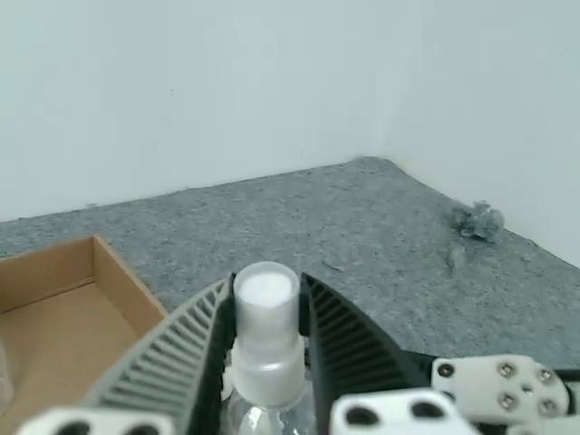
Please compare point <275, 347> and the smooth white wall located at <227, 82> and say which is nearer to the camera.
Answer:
That's point <275, 347>.
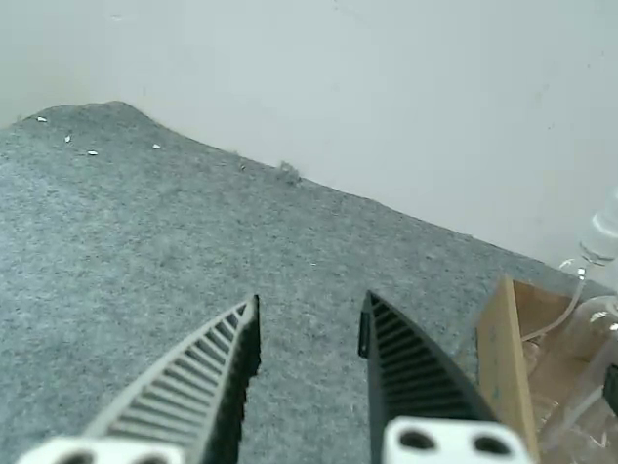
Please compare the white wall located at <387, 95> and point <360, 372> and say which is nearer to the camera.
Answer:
That's point <360, 372>.
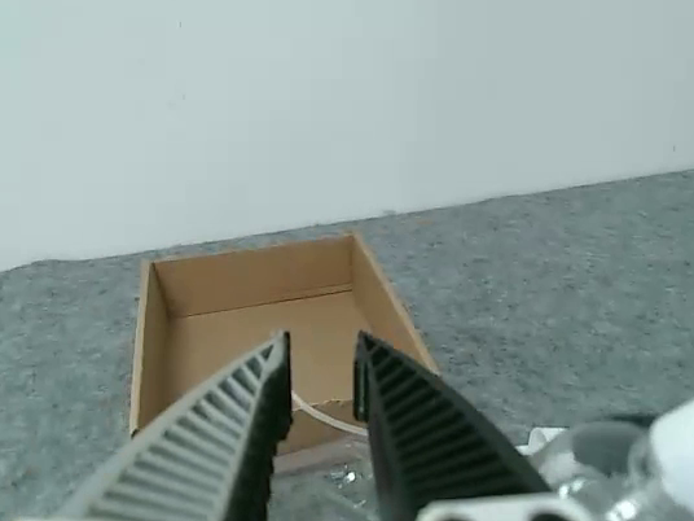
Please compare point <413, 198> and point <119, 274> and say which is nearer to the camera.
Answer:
That's point <119, 274>.
